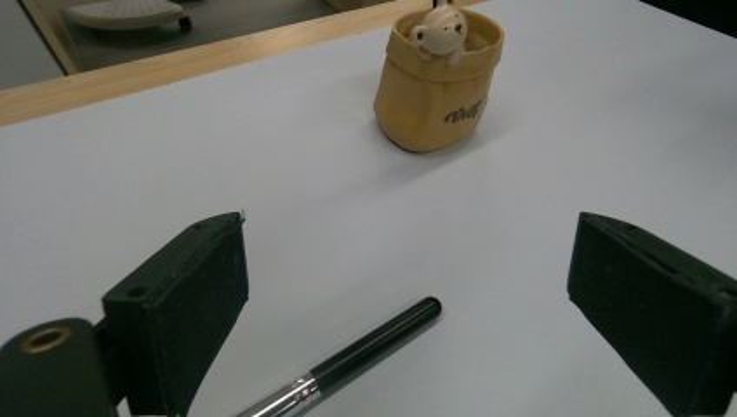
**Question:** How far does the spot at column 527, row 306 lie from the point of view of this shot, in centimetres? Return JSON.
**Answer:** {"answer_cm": 20.7}

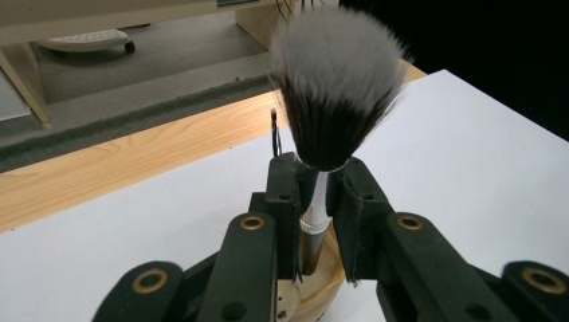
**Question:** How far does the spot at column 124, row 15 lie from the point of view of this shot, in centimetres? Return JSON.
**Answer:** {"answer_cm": 110.6}

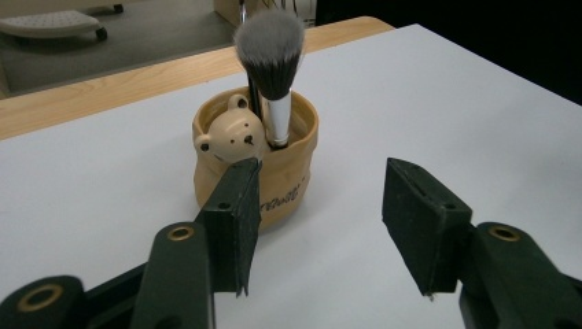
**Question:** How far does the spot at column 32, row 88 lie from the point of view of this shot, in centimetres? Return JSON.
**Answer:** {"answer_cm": 124.8}

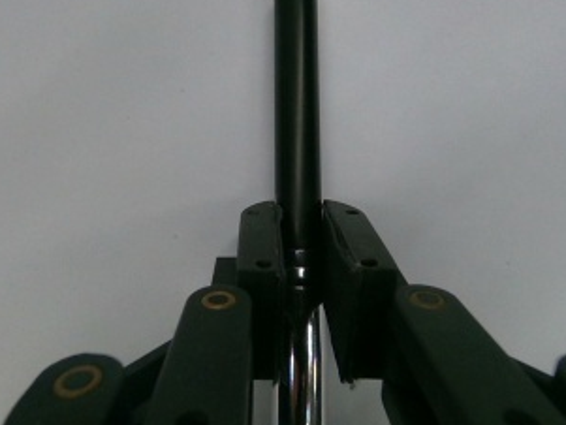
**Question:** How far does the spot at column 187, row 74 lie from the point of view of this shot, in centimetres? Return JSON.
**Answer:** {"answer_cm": 11.4}

